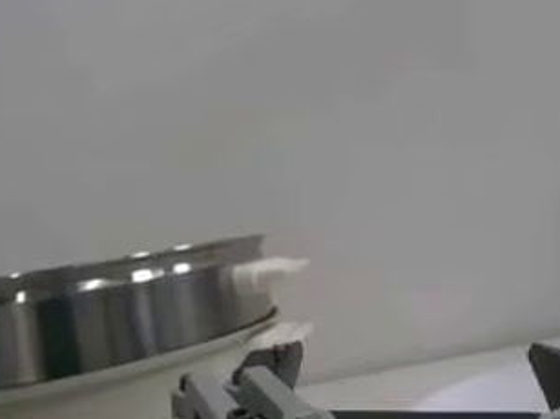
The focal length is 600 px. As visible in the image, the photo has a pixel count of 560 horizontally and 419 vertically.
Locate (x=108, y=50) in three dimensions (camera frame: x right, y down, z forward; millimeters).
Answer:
(-241, -231, 926)

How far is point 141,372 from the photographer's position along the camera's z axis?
1.408 feet

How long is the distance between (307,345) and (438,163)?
31.7 centimetres

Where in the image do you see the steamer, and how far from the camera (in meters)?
[72,350], 0.417 meters

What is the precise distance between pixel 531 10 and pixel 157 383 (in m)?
0.680

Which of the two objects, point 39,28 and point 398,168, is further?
point 39,28

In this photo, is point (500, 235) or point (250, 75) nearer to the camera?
point (500, 235)

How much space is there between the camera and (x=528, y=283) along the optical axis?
2.562ft

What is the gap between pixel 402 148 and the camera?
2.692ft

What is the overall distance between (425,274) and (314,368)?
208 mm

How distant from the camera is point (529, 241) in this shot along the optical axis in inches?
30.76

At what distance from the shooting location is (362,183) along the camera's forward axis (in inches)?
32.88

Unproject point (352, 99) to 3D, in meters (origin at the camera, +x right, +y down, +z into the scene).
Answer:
(0.105, -0.155, 0.836)

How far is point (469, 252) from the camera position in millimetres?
800

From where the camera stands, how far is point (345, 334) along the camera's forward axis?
840mm

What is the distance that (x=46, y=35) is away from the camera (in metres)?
0.948

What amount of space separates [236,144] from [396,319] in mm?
337

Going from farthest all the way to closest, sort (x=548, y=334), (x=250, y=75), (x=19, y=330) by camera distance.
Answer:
(x=250, y=75), (x=548, y=334), (x=19, y=330)
